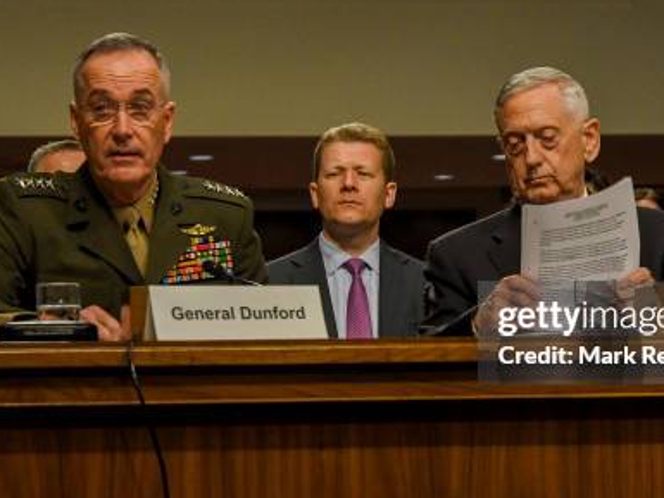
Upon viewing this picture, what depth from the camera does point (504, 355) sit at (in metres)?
3.98

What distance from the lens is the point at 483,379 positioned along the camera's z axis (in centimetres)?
399

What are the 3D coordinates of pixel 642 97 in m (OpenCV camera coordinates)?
(1.78, -0.87, 17.00)

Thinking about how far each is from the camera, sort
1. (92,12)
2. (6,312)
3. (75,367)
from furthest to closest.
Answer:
1. (92,12)
2. (6,312)
3. (75,367)

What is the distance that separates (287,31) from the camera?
657 inches

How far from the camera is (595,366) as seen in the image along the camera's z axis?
402cm

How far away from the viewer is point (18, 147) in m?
17.8

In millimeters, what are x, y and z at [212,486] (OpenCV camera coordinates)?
(-160, 320, 3983)

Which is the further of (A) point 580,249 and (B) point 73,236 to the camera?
(B) point 73,236

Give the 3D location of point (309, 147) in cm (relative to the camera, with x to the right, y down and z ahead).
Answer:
(-14, -62, 1818)

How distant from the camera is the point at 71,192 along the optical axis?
5704 millimetres

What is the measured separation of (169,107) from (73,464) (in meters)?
1.87

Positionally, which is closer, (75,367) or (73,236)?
(75,367)

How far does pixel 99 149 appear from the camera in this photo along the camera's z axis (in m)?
5.52

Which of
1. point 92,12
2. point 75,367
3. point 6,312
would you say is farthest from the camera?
point 92,12

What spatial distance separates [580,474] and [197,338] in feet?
1.83

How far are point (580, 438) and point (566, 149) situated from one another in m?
1.90

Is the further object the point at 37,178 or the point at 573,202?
the point at 37,178

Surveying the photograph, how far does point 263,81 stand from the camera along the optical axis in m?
16.8

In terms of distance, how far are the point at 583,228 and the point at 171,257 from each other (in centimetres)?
149

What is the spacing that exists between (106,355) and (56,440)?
0.16 metres

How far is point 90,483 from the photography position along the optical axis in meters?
3.94

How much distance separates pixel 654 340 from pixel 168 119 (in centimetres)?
190
